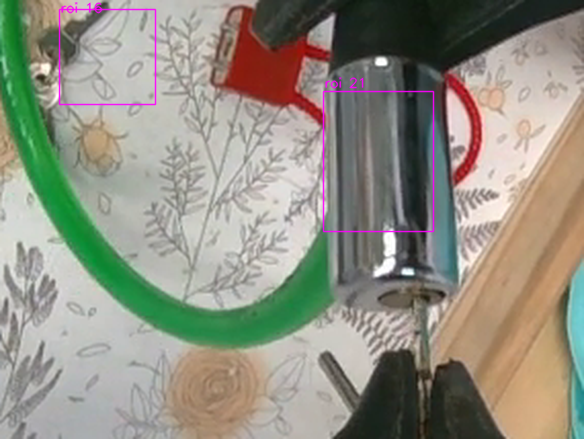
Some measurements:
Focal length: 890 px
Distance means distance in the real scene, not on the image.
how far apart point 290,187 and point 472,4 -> 24.6 centimeters
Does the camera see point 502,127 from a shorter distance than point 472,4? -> no
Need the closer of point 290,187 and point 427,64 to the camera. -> point 427,64
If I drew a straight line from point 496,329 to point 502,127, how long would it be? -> 10.5 centimeters
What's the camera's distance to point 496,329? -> 40.7 centimeters
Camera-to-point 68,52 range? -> 35.4 centimeters
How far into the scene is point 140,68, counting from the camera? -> 36.7 centimeters
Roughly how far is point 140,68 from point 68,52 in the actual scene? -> 2.8 centimeters
